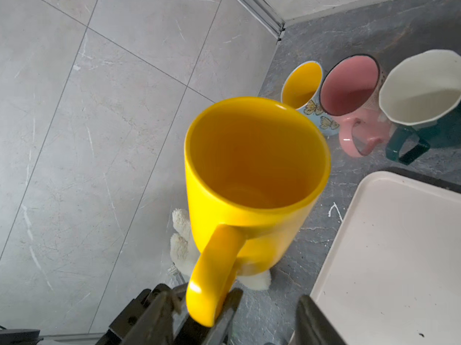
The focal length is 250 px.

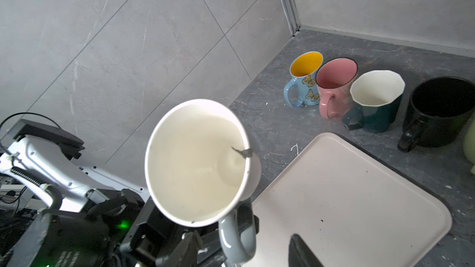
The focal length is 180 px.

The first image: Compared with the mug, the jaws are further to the left in the image.
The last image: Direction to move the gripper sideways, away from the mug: left.
